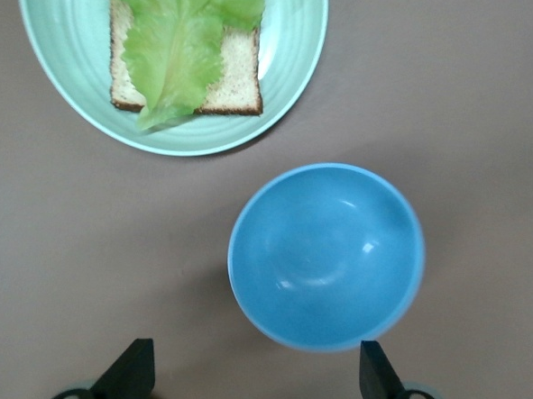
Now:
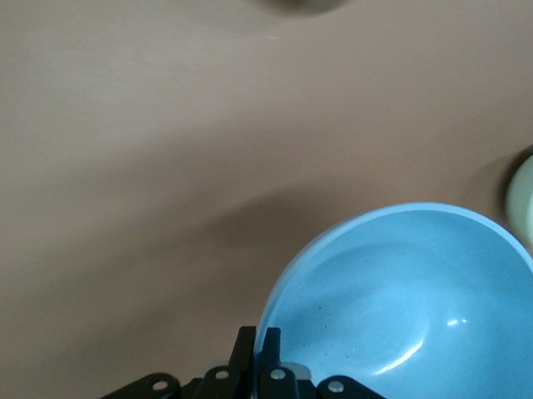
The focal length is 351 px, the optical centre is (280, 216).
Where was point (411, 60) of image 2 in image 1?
out of view
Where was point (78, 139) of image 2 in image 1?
[445, 61]
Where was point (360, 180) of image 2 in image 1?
out of view
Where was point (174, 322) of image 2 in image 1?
[514, 269]
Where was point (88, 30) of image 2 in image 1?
out of view
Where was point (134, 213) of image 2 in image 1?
[489, 139]
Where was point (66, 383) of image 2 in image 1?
[402, 335]
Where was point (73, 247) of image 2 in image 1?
[428, 179]
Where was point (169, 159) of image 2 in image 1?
[530, 77]
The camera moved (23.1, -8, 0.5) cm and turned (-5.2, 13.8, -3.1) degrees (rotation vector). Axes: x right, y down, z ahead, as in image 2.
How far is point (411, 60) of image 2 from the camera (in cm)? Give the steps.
Match in image 1: out of view, so can't triangulate
Depth ≈ 33.3 cm
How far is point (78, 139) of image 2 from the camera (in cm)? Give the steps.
Match in image 1: (445, 61)
Lens distortion: small
With the camera's turn undone = (445, 61) rotated by (5.2, -13.8, 3.1) degrees = (364, 43)
Parallax in x = 364 − 78 = 286 px
Pixels from centre = 364 − 280 = 84 px
Depth = (focal length × move right − pixels from centre × move ahead) ÷ parallax = (351 × 23.1 − 84 × 0.5) ÷ 286 = (8108.1 − 42) ÷ 286 = 8066.1 ÷ 286 = 28.2 cm
